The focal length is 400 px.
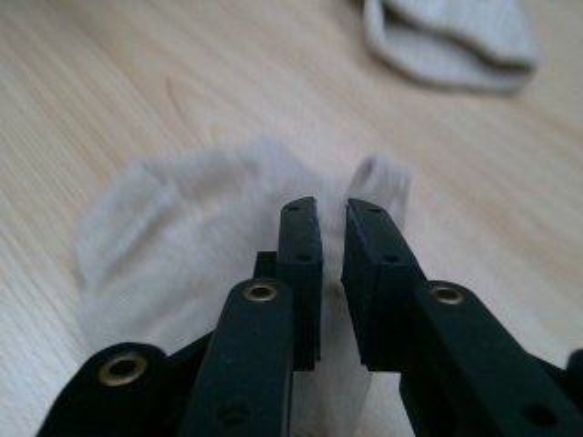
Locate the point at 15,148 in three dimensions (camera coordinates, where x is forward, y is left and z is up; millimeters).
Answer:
(142, 98, 25)

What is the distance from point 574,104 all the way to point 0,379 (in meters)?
0.243

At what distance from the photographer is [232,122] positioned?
15.7cm

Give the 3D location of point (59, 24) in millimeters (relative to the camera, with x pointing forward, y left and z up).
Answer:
(177, 104, 87)

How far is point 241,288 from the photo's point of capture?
7.3 cm

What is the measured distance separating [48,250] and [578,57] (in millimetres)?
255

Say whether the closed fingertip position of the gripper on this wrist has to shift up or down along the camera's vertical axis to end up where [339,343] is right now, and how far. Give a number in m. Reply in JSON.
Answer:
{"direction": "down", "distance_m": 0.024}

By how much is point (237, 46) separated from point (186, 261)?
122 mm

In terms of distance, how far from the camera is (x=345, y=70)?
17.9cm

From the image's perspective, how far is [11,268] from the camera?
0.392 feet

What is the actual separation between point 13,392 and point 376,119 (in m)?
0.152

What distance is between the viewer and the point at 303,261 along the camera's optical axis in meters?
0.076

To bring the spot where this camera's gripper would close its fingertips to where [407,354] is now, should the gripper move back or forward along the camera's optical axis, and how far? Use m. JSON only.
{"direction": "back", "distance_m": 0.039}

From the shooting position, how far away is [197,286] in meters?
0.094

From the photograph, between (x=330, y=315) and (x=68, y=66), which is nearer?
(x=330, y=315)

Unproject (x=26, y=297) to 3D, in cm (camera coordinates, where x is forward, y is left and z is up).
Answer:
(11.5, 7.7, -2.3)

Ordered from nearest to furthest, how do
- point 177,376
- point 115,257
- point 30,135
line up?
point 177,376 < point 115,257 < point 30,135

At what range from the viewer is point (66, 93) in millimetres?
157

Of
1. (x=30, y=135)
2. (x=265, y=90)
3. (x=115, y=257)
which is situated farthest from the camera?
(x=265, y=90)

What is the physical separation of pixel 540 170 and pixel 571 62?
8.3 cm

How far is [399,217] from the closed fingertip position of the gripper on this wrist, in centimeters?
3.9

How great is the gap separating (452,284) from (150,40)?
16.8 centimetres

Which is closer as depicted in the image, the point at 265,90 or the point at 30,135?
the point at 30,135

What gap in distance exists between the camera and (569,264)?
0.137 metres

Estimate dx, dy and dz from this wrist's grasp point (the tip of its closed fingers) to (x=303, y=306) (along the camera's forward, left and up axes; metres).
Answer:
(-0.036, 0.008, -0.010)

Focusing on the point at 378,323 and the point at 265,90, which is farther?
the point at 265,90

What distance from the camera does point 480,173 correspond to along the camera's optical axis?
0.155m
